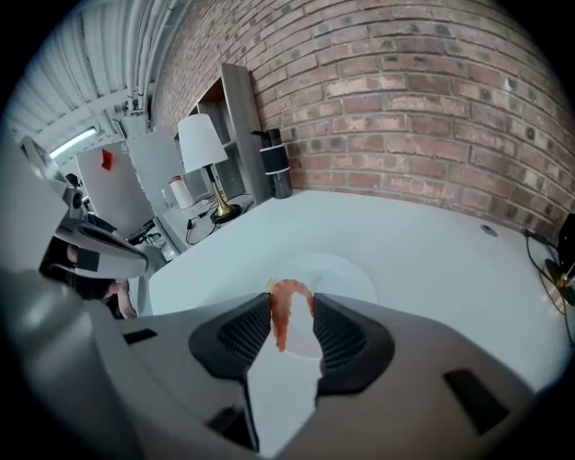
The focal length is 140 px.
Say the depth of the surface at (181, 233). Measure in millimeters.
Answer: 476 millimeters
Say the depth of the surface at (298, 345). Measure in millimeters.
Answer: 115 millimeters
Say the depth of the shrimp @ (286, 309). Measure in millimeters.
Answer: 106 millimeters
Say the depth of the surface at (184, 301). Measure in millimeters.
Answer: 183 millimeters
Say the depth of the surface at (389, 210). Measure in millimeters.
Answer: 315 millimeters
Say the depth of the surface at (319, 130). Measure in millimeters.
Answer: 389 millimeters
